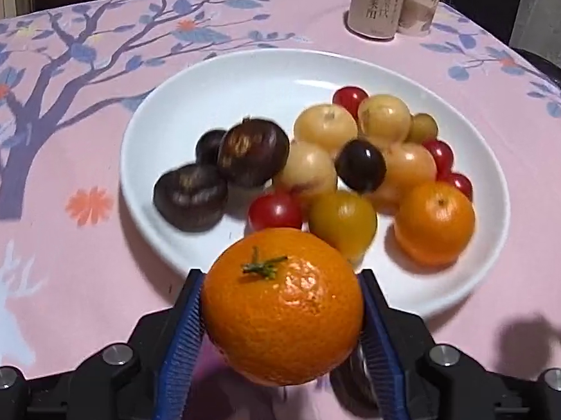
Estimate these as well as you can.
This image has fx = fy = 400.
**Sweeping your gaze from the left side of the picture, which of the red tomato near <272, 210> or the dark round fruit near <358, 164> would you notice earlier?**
The red tomato

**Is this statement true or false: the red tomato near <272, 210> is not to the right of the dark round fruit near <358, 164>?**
True

